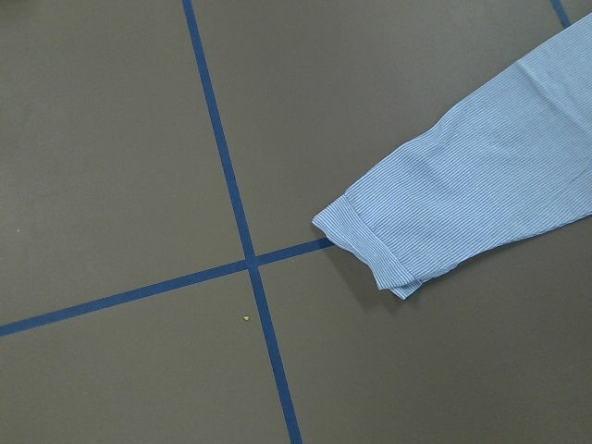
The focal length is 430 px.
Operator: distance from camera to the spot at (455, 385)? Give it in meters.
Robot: 0.39 m
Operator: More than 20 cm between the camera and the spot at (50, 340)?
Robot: Yes
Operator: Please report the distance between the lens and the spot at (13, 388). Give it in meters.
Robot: 0.40 m
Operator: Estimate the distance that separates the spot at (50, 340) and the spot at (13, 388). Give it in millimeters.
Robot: 53 mm
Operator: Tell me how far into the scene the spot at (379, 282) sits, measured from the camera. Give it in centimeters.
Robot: 39 cm
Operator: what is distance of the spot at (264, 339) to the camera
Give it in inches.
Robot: 16 in
